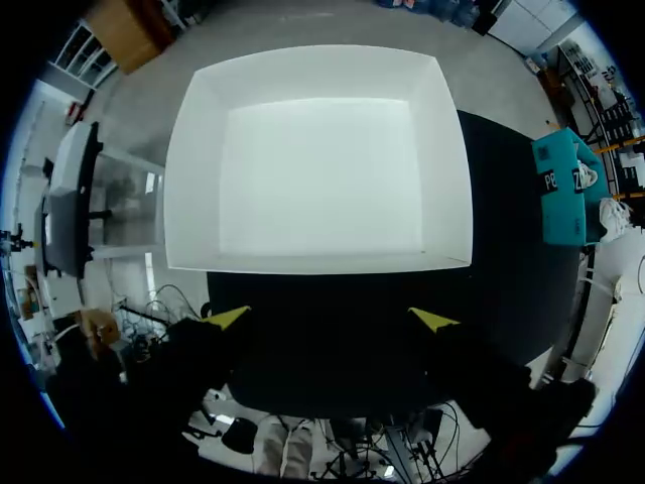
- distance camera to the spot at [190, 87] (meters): 0.211
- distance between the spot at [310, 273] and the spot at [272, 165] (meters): 0.221
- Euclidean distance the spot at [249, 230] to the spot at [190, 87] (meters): 0.268
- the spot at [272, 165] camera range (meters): 0.347
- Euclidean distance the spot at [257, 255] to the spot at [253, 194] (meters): 0.107
